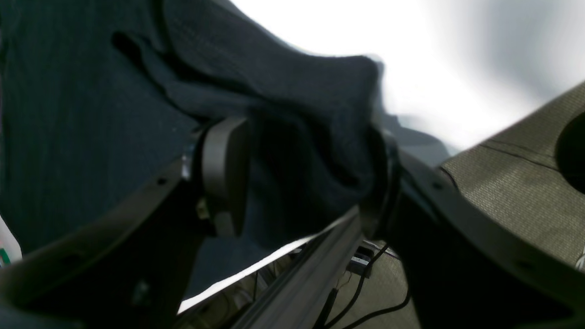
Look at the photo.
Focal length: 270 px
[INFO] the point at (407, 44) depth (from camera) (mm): 100
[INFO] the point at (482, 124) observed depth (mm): 96
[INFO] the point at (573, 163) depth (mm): 604
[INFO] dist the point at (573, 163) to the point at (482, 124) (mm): 772
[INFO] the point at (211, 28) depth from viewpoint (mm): 124
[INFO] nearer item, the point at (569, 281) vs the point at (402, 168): point at (569, 281)
